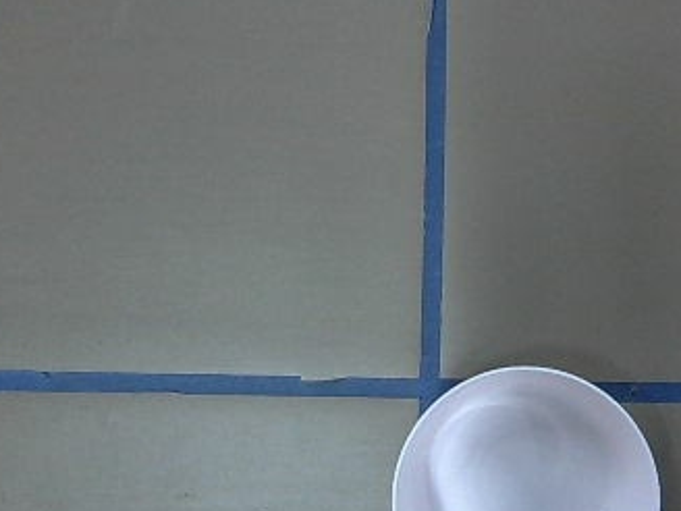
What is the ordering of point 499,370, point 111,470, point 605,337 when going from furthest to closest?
point 111,470
point 605,337
point 499,370

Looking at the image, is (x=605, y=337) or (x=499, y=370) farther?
(x=605, y=337)

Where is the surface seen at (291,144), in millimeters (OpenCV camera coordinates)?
(-24, -56, 488)

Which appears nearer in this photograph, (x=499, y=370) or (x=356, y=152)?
(x=499, y=370)

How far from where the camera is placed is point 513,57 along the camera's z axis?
47.4 centimetres

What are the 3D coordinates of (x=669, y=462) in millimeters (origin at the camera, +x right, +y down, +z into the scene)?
(161, 102, 457)

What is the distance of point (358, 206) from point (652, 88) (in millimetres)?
159

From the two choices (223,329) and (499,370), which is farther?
(223,329)

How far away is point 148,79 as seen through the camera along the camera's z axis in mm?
499

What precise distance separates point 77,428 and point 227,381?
0.077m

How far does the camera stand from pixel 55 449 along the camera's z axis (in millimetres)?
500

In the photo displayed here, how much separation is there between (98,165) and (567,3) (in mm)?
248

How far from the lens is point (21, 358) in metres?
0.503

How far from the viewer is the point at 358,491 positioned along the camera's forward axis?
0.479m

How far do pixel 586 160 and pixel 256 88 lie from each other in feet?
0.554

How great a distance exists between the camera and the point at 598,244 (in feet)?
1.526

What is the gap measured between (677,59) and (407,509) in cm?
25.5

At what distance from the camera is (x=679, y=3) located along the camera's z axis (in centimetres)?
46.3

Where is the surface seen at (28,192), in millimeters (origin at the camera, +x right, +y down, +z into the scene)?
(-154, -32, 505)

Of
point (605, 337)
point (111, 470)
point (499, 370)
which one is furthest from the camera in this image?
point (111, 470)

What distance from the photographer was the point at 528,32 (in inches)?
18.62

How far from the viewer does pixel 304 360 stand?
484 millimetres

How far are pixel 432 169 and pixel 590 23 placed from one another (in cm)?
10.8
